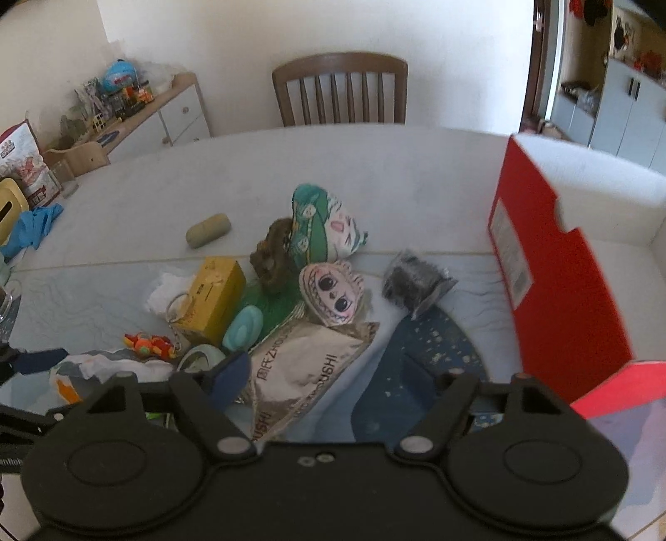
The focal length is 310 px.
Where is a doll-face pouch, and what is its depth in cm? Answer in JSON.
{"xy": [331, 298], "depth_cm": 21.3}
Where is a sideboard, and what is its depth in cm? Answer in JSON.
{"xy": [162, 112], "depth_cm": 66.4}
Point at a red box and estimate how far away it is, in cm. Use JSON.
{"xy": [554, 266], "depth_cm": 14.9}
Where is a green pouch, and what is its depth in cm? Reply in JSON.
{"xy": [321, 227], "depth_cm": 24.1}
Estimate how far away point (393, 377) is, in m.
0.20
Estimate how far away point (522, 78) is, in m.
0.75
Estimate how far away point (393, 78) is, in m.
0.84
